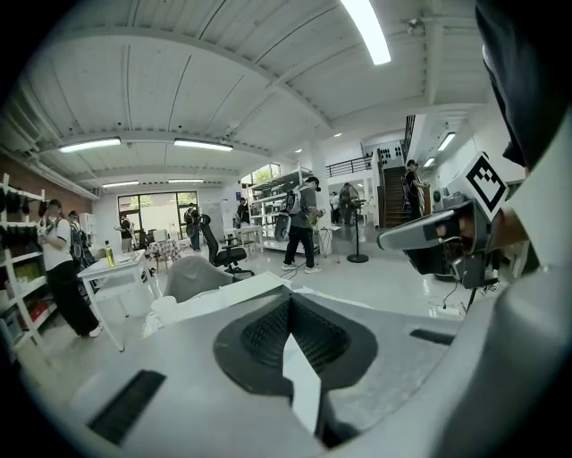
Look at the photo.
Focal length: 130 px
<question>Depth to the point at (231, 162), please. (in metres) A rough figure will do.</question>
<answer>4.02 m</answer>
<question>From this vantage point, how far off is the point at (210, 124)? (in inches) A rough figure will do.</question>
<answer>81 in</answer>
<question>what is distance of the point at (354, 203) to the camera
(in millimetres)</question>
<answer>2339 mm</answer>
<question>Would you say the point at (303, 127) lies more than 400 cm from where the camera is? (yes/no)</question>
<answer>no</answer>
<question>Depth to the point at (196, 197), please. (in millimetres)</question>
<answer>4804 mm</answer>
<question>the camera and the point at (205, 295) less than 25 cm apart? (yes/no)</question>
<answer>no</answer>
